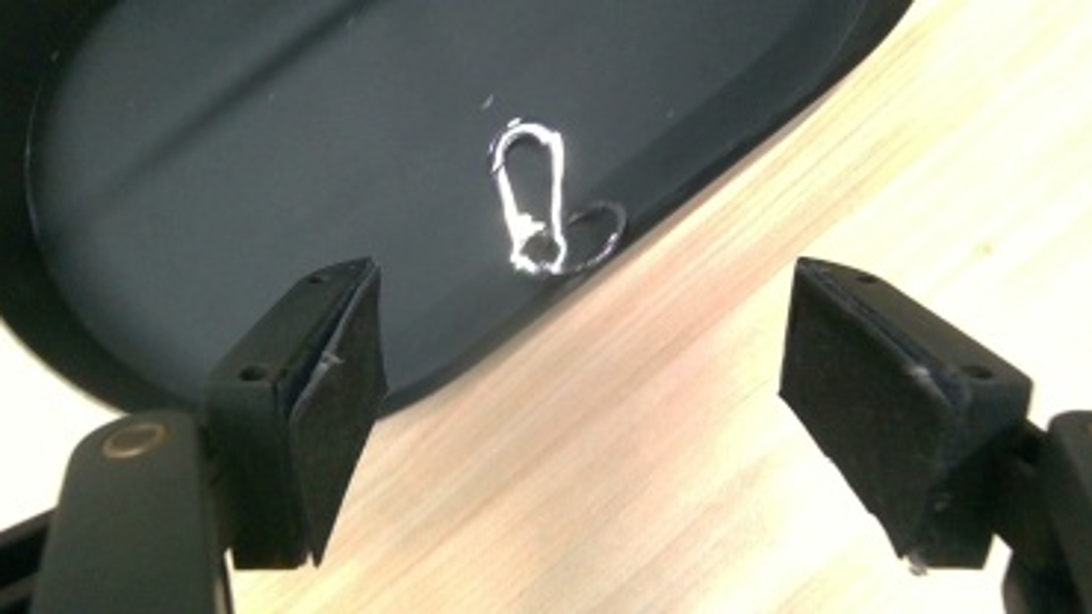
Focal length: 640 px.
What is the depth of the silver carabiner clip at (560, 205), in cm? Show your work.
Actual span: about 4.8 cm
Opposite edges: (542, 124), (576, 274)
Apparent span = sqrt((576 - 542)^2 + (274 - 124)^2) = 154 px
Distance = focal length * actual span / apparent span = 640 * 4.8 / 154 = 19.9 cm
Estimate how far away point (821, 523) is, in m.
0.204
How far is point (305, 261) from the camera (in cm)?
19.0
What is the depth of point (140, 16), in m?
0.188
